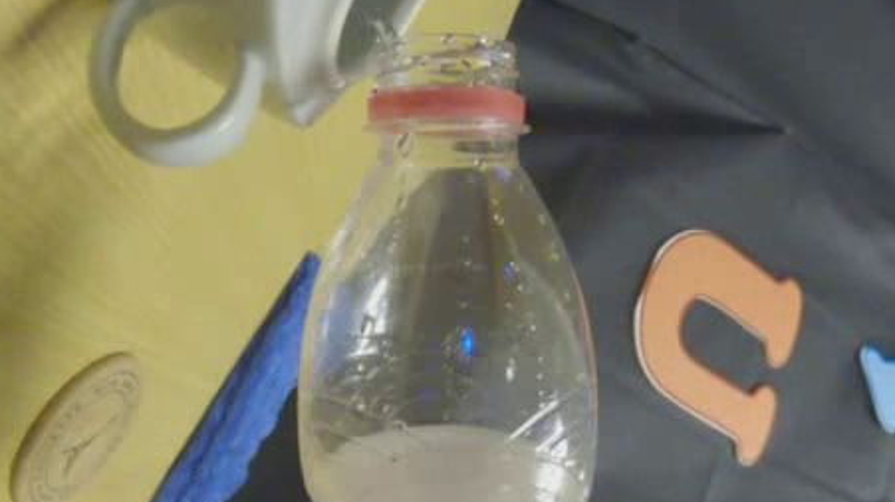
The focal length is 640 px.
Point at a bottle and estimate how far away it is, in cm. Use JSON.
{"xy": [443, 362], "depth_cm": 10.2}
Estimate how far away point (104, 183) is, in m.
0.14
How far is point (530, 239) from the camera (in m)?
0.11
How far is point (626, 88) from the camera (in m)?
0.89
